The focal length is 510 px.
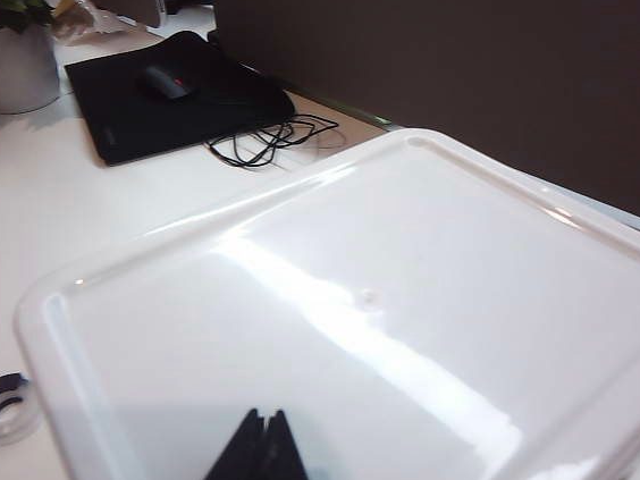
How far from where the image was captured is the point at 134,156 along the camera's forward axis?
2.178 feet

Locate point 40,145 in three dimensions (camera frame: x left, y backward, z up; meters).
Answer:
(0.384, -0.707, 0.129)

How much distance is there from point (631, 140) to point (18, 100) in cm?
79.9

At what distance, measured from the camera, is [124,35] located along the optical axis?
3.325ft

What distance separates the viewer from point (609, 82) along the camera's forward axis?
45.5 centimetres

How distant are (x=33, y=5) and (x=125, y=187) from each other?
0.944 ft

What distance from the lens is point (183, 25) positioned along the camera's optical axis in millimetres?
1053

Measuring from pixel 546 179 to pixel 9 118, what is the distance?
0.752 metres

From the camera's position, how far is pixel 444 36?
548mm

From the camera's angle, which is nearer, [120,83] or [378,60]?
[378,60]

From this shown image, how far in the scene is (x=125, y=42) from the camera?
3.232 feet

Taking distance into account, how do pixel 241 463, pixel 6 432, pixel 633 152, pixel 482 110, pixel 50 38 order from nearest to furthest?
pixel 241 463
pixel 6 432
pixel 633 152
pixel 482 110
pixel 50 38

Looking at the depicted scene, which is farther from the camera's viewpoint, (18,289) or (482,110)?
(482,110)

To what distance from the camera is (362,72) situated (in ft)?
2.162

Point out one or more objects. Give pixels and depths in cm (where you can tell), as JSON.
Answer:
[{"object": "table", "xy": [15, 222], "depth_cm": 57.6}, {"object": "transparent tape", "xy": [3, 406]}]

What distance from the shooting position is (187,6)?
1142 millimetres

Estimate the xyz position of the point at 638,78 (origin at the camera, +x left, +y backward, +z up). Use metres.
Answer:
(-0.269, -0.438, 0.136)

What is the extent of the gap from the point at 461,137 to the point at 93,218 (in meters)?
0.431
